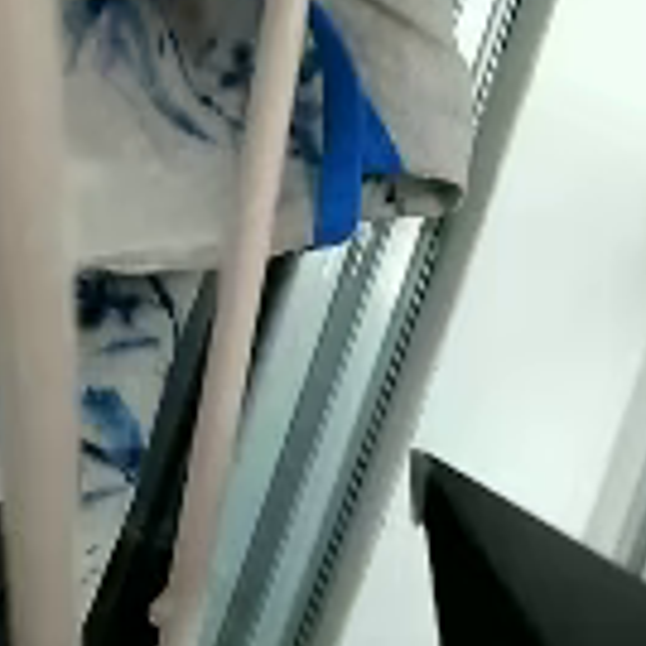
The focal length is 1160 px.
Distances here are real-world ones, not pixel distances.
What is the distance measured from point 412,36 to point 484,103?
48 mm

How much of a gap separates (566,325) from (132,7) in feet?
0.49

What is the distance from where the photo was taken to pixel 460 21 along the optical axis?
29.0 centimetres

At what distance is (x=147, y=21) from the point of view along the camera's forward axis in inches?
8.43

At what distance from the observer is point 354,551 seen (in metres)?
0.30

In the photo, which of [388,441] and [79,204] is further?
[388,441]

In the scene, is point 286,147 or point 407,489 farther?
point 407,489

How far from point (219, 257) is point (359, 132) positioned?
37 mm

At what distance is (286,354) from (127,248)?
76 mm

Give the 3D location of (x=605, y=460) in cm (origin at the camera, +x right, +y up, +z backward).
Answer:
(7.5, -3.7, -31.8)

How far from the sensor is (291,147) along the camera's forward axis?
229 mm

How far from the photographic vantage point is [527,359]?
0.30 m

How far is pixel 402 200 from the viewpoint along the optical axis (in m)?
0.26

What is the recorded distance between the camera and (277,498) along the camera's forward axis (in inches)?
11.44

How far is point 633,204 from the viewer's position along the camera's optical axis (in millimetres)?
310

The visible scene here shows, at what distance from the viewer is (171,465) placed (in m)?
0.27

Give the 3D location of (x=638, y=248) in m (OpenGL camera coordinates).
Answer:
(0.082, 0.020, -0.312)

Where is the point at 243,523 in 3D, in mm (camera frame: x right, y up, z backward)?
(-20, -50, -288)

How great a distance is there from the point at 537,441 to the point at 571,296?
39mm

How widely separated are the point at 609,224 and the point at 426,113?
0.263ft
